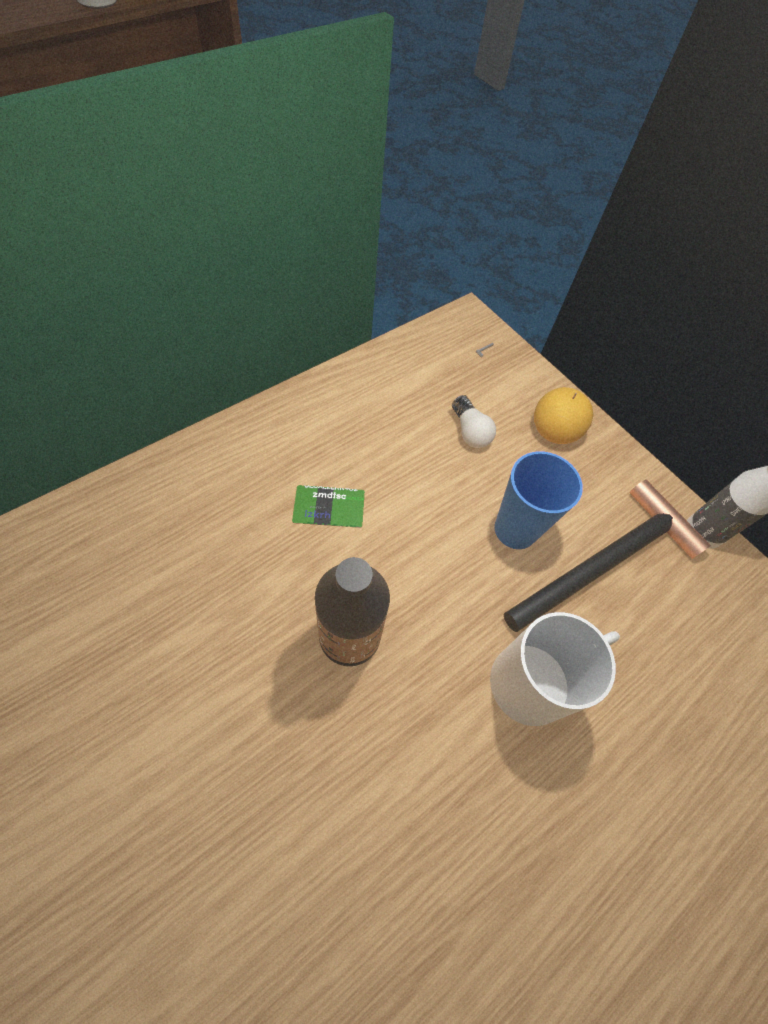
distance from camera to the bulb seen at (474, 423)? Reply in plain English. It's 694 millimetres away.
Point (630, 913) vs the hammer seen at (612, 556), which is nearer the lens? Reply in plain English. That would be point (630, 913).
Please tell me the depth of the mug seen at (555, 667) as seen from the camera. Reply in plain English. That's 588 millimetres.
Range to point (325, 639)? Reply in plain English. Roughly 520 millimetres from the viewpoint.
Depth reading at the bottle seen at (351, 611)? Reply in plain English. Maybe 455 millimetres.
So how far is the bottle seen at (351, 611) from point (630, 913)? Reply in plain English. About 379 millimetres.
